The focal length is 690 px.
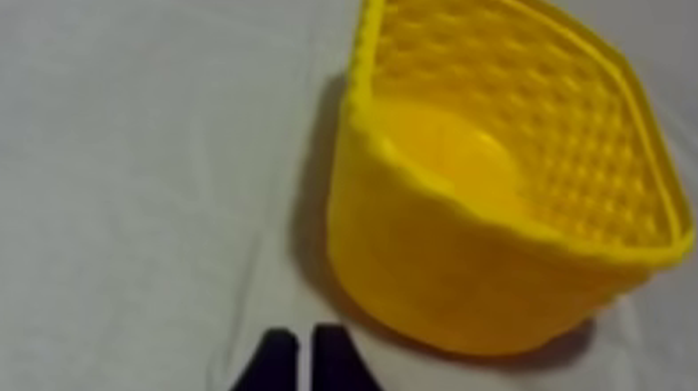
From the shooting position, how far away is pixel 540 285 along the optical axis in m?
0.28

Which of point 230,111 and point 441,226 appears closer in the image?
point 441,226

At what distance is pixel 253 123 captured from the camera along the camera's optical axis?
15.73 inches

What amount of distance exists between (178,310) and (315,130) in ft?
0.51

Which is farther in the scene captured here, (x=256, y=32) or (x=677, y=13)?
(x=677, y=13)

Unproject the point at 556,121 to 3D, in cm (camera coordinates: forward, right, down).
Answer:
(43.8, 13.6, -4.8)

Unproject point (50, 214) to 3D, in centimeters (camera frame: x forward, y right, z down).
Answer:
(30.9, -14.2, 0.9)

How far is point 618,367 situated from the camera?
372mm

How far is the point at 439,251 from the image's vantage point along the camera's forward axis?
0.27m

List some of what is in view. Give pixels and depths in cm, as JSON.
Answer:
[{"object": "basket", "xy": [460, 263], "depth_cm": 27.6}]

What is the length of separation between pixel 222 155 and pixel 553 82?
0.22m

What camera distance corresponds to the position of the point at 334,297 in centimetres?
33.7

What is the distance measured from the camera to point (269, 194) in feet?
1.21

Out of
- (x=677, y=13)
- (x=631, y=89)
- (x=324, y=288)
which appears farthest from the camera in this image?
(x=677, y=13)

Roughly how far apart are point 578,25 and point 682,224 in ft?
0.53

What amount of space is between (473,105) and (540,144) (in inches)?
2.09

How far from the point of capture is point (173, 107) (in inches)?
15.19

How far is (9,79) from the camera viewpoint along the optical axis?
14.04 inches
